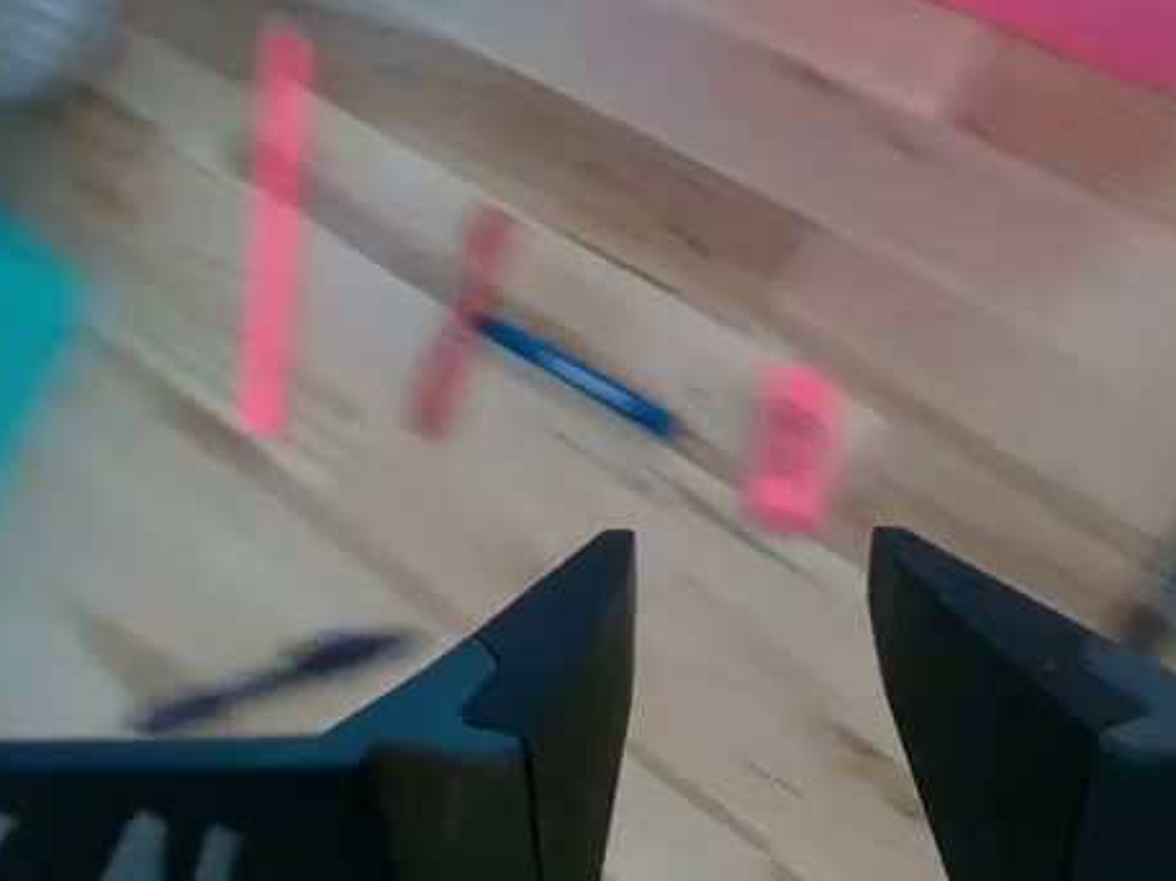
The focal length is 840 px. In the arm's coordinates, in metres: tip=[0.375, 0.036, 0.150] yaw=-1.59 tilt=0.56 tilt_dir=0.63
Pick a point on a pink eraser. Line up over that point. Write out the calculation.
Pink eraser: pixel (794, 445)
Going straight down, the gripper lands at: (899, 517)
Offset right in the picture: about -0.032 m
Offset up in the picture: about 0.022 m
Picture right, in the arm's axes = (cos(yaw), sin(yaw)) = (cos(-1.59), sin(-1.59)) = (-0.019, -1.000)
Picture up, in the arm's axes = (-sin(yaw), cos(yaw)) = (1.000, -0.019)
Move = offset right * picture right + offset up * picture up = -0.032 * (-0.019, -1.000) + 0.022 * (1.000, -0.019) = (0.023, 0.032) m
Goal = tip + move = (0.375, 0.036) + (0.023, 0.032) = (0.398, 0.068) m
Distance to move = sqrt(0.023^2 + 0.032^2) = 0.039 m
Lined up before the move (within 0.02 m)? 0.039 >= 0.02, so no
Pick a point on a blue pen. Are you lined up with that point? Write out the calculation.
Blue pen: pixel (579, 376)
Going straight down, the gripper lands at: (899, 517)
Offset right in the picture: about -0.106 m
Offset up in the picture: about 0.047 m
Picture right, in the arm's axes = (cos(yaw), sin(yaw)) = (cos(-1.59), sin(-1.59)) = (-0.019, -1.000)
Picture up, in the arm's axes = (-sin(yaw), cos(yaw)) = (1.000, -0.019)
Move = offset right * picture right + offset up * picture up = -0.106 * (-0.019, -1.000) + 0.047 * (1.000, -0.019) = (0.049, 0.105) m
Goal = tip + move = (0.375, 0.036) + (0.049, 0.105) = (0.424, 0.141) m
Distance to move = sqrt(0.049^2 + 0.105^2) = 0.116 m
Lined up (within 0.02 m)? 0.116 >= 0.02, so no
